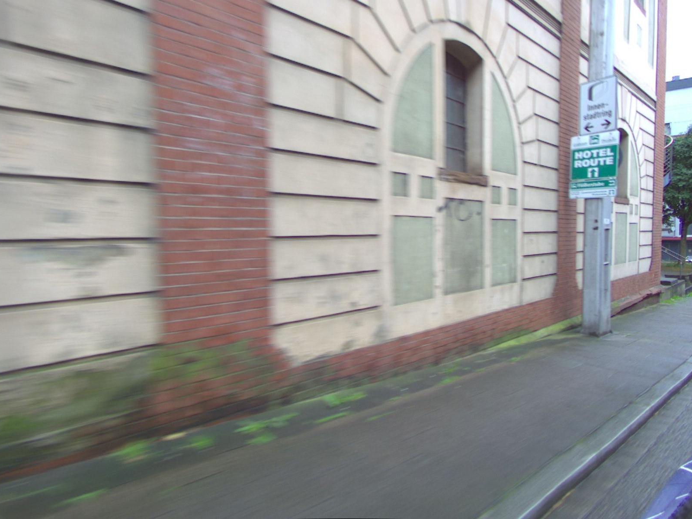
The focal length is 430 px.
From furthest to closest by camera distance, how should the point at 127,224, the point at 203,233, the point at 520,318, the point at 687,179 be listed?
the point at 687,179 > the point at 520,318 > the point at 203,233 > the point at 127,224

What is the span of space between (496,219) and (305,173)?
3.46m

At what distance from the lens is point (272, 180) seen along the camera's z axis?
3.54 meters

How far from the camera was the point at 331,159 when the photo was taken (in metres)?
4.00

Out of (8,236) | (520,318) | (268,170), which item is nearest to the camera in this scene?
(8,236)

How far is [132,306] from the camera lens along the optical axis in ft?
9.49

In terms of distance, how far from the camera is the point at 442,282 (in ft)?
17.3

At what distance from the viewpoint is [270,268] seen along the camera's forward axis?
3575mm

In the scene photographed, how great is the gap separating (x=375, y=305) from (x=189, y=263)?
204 centimetres

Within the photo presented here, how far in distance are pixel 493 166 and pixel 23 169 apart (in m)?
5.39

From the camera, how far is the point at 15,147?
2.43 metres

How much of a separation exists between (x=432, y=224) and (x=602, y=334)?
437cm

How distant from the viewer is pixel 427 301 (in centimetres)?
510

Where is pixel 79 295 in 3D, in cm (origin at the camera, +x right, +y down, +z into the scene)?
(-165, 22, 267)

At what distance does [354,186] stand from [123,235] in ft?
7.06

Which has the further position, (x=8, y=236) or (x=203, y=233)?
(x=203, y=233)

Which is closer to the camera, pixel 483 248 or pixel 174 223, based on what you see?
pixel 174 223

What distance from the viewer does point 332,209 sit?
4.03 metres

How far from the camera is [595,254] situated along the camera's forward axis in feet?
24.4

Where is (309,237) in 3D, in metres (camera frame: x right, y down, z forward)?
(-0.33, -0.19, 3.88)

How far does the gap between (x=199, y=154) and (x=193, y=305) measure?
1.06 meters

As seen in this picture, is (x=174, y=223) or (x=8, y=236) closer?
(x=8, y=236)

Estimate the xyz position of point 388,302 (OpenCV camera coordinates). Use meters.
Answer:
(0.46, 0.44, 4.64)
